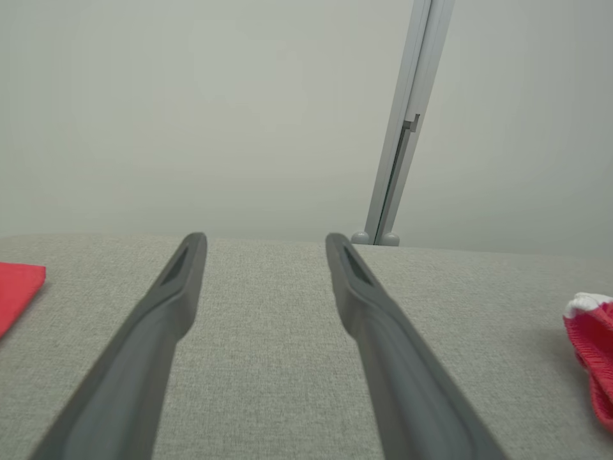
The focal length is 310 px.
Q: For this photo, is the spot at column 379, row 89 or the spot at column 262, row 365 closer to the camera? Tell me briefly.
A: I'd say the spot at column 262, row 365.
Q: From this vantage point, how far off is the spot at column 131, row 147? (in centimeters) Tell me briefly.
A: Roughly 59.8 cm.
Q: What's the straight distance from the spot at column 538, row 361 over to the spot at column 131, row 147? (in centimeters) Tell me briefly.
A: 69.1 cm
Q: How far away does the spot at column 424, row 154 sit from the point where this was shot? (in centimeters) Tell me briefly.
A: Its depth is about 66.7 cm.
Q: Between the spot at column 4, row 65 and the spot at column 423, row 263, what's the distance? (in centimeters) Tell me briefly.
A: Somewhere around 78.9 cm.
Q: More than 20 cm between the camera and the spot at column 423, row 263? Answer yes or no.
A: Yes
